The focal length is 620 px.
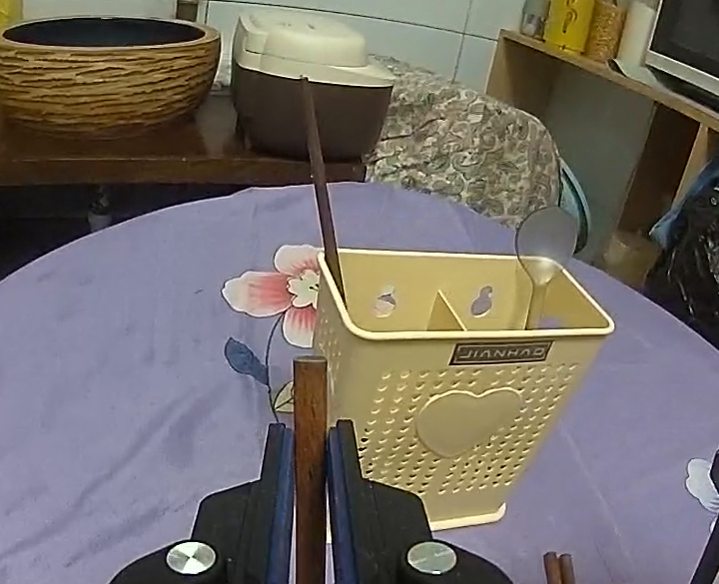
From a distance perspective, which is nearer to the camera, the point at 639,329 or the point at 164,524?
the point at 164,524

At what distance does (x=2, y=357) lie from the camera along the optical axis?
38.8 centimetres

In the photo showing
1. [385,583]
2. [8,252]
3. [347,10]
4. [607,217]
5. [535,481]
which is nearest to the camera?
[385,583]

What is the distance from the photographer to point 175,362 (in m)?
0.427

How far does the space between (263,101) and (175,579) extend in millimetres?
792

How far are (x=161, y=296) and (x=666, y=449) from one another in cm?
43.8

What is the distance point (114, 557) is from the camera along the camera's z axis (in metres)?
0.285

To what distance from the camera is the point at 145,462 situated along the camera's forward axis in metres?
0.346

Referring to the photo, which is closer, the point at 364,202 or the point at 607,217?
the point at 364,202

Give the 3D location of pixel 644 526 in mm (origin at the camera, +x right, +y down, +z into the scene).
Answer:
(202, 163, 375)

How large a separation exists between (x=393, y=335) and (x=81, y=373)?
0.847ft

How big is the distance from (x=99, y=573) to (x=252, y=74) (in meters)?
0.679

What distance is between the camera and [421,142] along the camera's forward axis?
0.935 meters

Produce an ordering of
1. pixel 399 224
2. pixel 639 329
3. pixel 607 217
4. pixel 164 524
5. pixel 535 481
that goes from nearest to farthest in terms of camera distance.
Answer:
pixel 164 524
pixel 535 481
pixel 639 329
pixel 399 224
pixel 607 217

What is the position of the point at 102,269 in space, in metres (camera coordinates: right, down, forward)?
(-0.226, -0.020, 0.508)

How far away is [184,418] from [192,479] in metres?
0.052

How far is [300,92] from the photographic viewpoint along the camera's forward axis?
0.777 metres

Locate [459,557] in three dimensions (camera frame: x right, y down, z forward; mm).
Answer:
(14, 37, 79)

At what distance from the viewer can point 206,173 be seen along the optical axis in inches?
31.86

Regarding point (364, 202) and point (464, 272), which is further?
point (364, 202)

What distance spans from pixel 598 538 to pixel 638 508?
0.171 ft

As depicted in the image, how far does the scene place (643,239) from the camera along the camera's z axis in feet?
4.065

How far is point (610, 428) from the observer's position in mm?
461
